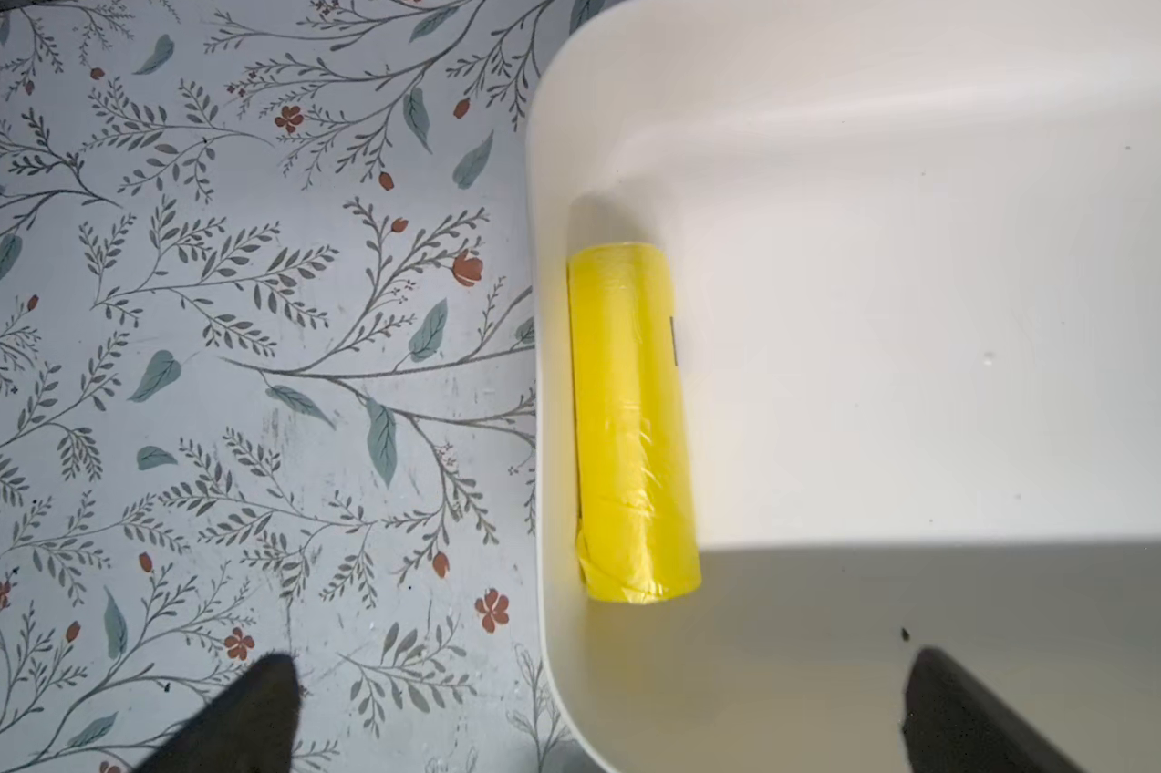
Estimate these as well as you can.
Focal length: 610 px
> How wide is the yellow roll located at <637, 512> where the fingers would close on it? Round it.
about 4 centimetres
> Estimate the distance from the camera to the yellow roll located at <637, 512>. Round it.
about 23 centimetres
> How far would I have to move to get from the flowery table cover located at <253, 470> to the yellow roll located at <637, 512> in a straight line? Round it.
about 20 centimetres
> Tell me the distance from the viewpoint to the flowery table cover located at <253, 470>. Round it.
about 30 centimetres
